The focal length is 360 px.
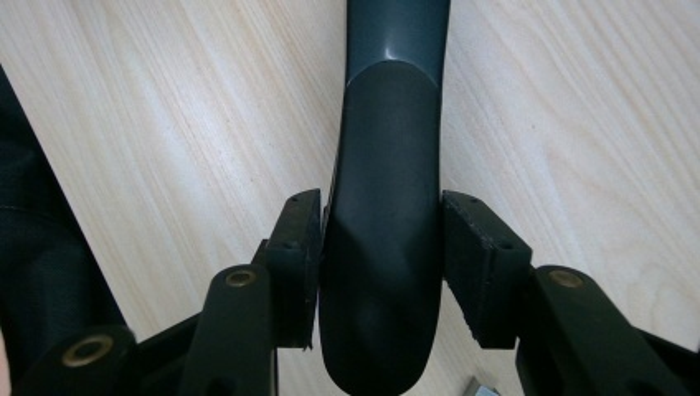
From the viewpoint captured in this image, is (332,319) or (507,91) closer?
(332,319)

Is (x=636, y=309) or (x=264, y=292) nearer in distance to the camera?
(x=264, y=292)

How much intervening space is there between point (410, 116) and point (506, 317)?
5.3 centimetres

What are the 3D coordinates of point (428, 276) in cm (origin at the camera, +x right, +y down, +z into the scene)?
(2.0, 2.0, 9.0)

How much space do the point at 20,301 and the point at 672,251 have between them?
13.70 inches

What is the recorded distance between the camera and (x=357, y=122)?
0.095 m

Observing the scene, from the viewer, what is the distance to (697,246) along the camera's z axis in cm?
18.2

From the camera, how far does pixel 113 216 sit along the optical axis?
0.196 meters

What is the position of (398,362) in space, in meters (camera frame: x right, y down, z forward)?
(0.012, 0.039, 0.085)

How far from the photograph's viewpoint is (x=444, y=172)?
0.189m

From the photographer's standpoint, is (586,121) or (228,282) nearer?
(228,282)

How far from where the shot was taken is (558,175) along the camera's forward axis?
0.187 metres

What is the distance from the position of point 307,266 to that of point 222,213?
0.130 meters

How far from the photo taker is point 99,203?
19.7cm

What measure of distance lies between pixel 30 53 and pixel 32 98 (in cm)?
2.6

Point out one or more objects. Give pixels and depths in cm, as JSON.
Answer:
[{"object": "stapler", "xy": [383, 248], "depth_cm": 8.7}]

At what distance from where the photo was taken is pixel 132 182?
7.75 inches

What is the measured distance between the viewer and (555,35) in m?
0.191
